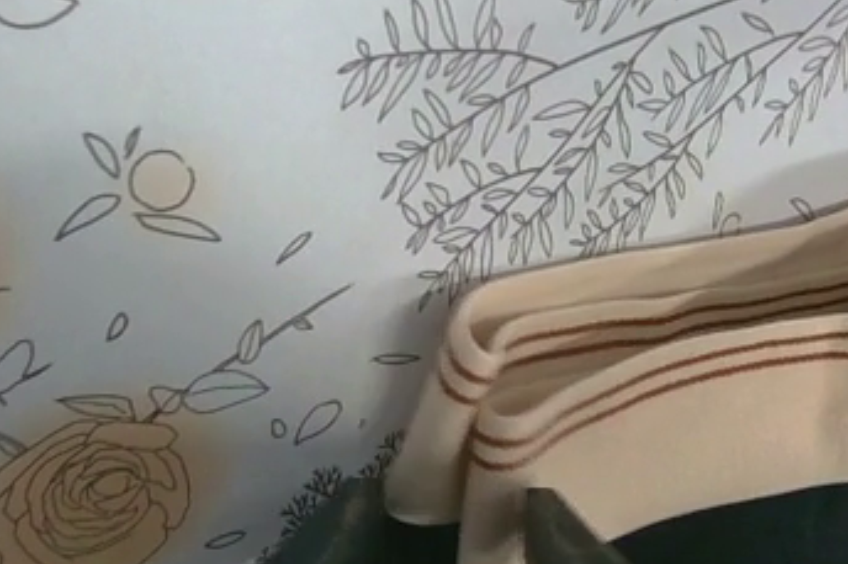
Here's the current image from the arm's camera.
Input: how far the fabric at pixel (656, 385) from gripper fingers
Measure in cm.
Output: That's about 3.8 cm.
